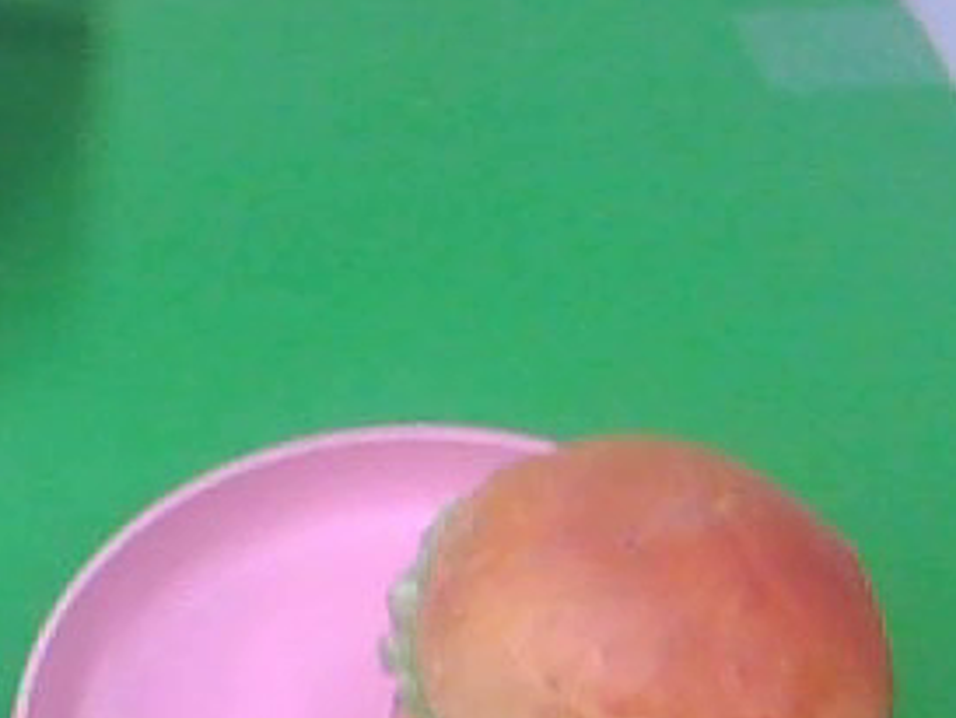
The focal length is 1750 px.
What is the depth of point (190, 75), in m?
0.67
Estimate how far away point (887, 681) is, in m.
0.36
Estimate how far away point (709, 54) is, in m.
0.69
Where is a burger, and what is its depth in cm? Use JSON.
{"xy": [639, 653], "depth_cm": 33.9}
